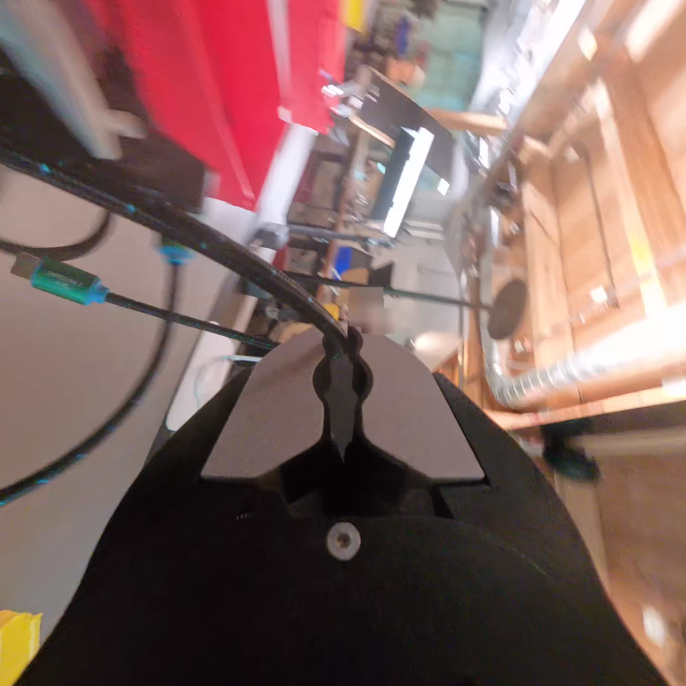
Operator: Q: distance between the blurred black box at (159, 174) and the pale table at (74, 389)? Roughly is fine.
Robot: 30 cm
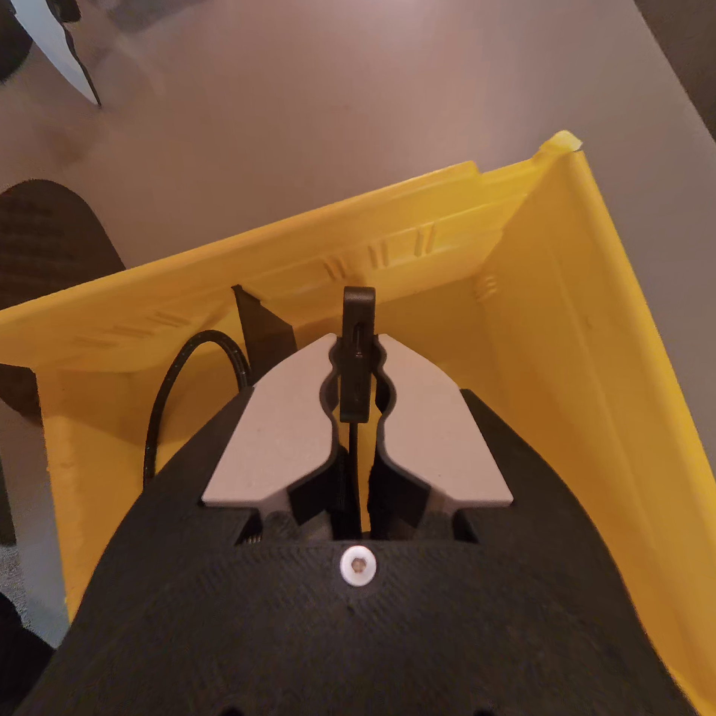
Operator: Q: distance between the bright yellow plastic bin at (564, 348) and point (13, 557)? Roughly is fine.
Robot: 40 cm
